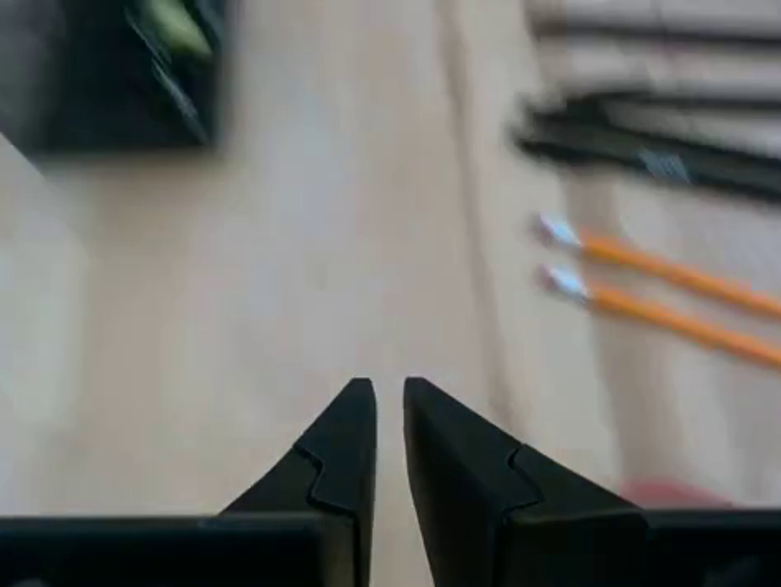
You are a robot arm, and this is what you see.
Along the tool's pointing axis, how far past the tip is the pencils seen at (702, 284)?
12.7 centimetres

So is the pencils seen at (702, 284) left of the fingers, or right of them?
right

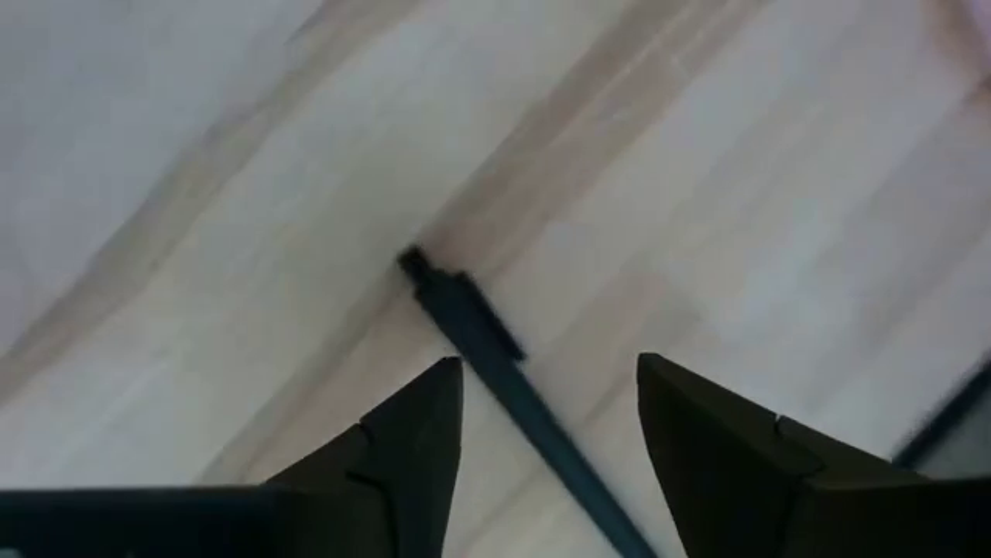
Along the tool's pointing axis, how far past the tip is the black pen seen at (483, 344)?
1.8 centimetres

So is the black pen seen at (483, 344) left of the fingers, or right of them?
left

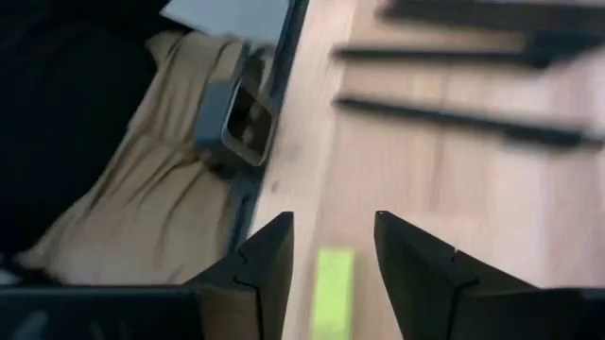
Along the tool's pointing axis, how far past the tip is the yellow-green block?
3.6 centimetres

